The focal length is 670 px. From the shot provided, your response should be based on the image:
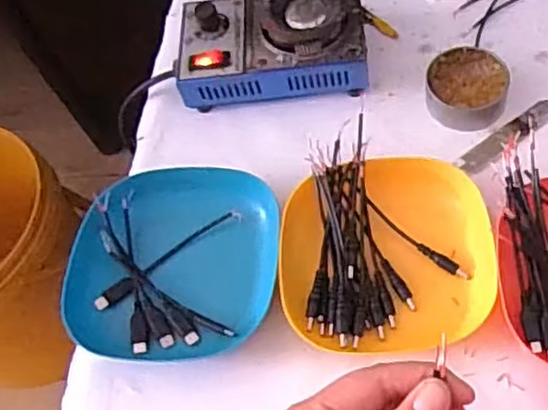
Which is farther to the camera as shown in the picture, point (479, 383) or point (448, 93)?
point (448, 93)

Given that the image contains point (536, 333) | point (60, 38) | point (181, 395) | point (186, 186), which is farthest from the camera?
point (60, 38)

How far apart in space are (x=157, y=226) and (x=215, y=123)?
0.107 m

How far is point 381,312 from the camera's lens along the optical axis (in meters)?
0.440

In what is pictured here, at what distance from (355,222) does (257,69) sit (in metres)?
0.150

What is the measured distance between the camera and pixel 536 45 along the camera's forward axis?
53.9 centimetres

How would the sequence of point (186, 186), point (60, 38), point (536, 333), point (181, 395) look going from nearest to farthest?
point (536, 333), point (181, 395), point (186, 186), point (60, 38)

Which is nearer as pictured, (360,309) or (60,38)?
(360,309)

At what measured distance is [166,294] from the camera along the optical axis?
479 millimetres

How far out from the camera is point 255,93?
1.781ft

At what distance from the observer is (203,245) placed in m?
0.496

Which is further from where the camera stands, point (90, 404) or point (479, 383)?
point (90, 404)

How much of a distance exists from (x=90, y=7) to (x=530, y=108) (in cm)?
66.3

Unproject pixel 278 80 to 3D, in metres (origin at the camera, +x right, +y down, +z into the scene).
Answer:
(0.004, -0.098, 0.531)

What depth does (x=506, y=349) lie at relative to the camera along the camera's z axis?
0.417 m

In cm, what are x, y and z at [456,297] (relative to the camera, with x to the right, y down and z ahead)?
(12.2, 6.2, 44.1)

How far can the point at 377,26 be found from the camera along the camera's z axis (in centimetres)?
57.4

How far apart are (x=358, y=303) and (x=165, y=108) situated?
248 mm

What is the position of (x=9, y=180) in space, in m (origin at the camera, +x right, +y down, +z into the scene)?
(-0.383, -0.038, 1.058)

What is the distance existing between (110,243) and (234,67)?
0.161 m

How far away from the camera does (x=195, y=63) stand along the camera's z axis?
0.537m

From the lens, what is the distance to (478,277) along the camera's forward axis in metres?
0.442

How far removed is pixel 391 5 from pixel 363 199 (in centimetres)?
21.6
